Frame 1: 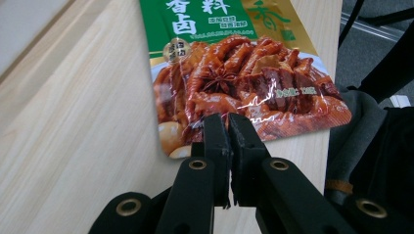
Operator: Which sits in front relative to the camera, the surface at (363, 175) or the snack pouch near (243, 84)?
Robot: The snack pouch near (243, 84) is in front.
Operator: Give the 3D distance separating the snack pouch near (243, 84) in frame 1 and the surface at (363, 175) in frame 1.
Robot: Best guess: 17 centimeters.
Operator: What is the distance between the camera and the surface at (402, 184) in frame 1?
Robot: 21 centimeters.
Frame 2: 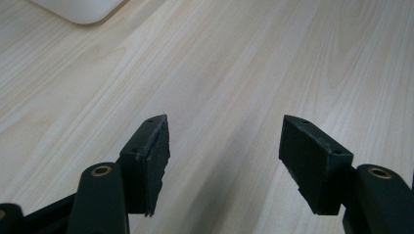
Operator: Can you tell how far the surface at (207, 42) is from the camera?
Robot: The surface at (207, 42) sits about 19 centimeters away.
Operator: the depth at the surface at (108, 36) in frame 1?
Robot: It's 20 centimeters away.
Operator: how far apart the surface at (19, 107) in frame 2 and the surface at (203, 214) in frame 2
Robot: Just about 15 centimeters.
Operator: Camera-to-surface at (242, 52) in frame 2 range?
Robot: 18 centimeters.
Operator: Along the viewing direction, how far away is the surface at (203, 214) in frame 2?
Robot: Looks like 13 centimeters.
